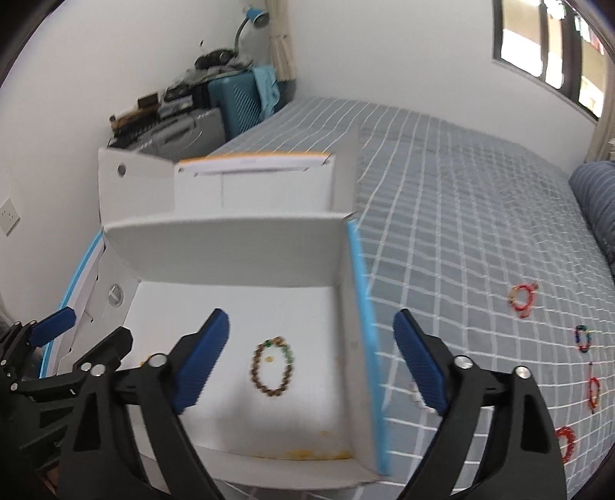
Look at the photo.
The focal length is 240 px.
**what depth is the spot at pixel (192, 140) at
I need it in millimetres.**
674 mm.

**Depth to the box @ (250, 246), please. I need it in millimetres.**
263 mm.

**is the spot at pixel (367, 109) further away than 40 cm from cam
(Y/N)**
Y.

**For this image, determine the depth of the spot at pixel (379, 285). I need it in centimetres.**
32.1 cm.

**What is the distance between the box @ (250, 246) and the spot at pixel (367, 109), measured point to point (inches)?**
37.1 in.

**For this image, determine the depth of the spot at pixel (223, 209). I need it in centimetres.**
45.1 cm.

